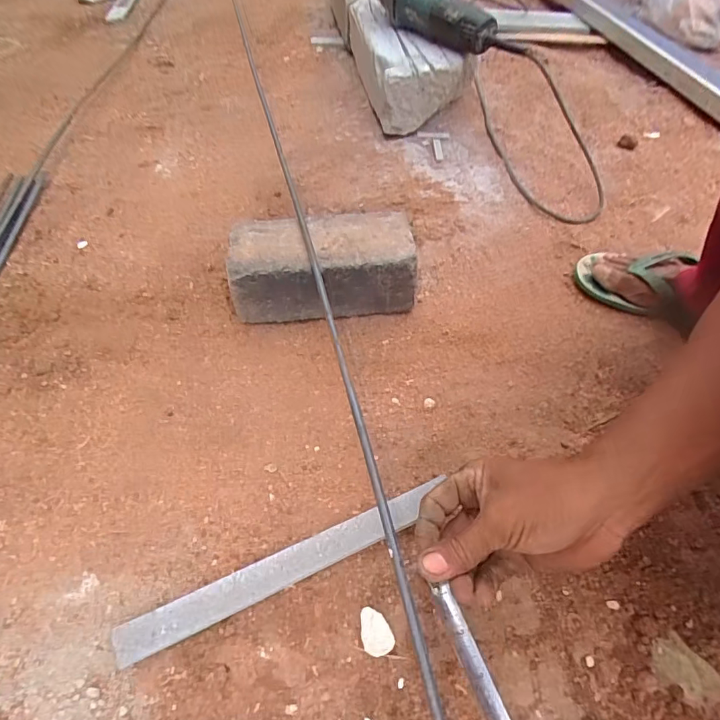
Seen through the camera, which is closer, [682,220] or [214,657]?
[214,657]

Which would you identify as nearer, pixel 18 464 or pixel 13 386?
pixel 18 464

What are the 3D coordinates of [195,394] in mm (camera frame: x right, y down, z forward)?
(-174, 37, 503)

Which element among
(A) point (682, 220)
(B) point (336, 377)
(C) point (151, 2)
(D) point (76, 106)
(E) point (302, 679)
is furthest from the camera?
(C) point (151, 2)

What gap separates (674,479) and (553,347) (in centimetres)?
29.1

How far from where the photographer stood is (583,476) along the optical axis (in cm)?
29.7

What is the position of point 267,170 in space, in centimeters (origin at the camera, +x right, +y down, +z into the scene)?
(-14.7, -30.2, 76.3)

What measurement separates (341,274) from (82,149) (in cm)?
61.1

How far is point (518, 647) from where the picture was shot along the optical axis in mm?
366

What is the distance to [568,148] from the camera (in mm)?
836

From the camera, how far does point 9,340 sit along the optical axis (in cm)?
56.3

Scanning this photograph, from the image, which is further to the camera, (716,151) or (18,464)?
(716,151)

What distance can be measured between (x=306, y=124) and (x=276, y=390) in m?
0.566

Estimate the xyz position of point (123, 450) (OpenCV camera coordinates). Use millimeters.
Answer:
(-237, 91, 474)

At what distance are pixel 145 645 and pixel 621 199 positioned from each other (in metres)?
0.852

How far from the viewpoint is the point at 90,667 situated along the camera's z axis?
0.372 metres

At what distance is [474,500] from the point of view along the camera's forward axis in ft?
1.136

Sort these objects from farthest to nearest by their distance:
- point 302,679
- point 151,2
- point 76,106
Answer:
point 151,2 → point 76,106 → point 302,679

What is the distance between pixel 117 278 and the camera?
0.621m

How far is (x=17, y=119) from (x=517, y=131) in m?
0.925

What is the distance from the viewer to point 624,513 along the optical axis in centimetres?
29.1

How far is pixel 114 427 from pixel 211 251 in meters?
0.272

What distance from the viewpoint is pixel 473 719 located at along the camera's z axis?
339 mm
